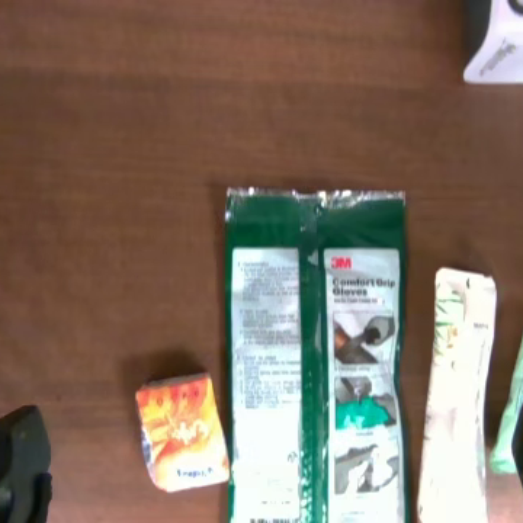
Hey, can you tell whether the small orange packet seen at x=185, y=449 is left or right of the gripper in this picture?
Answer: left
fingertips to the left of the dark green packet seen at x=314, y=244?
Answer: Yes
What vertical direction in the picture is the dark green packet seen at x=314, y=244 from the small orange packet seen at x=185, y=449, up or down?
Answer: up
